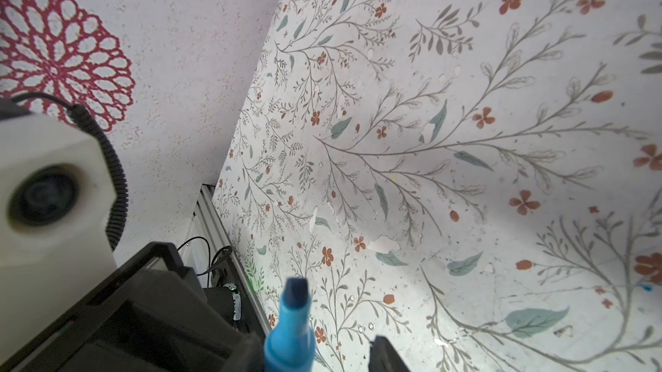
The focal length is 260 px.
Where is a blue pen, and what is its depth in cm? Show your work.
Location: (290, 340)
Edges: (264, 355), (312, 362)
Apparent span = √((312 - 264)² + (362 - 355)²) = 49 px
Physical span ≈ 1.4 cm
Depth = focal length × physical span / apparent span = 260 × 1.4 / 49 = 7.4 cm
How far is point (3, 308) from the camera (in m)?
0.086
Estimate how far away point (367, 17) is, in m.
0.289
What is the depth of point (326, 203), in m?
0.298
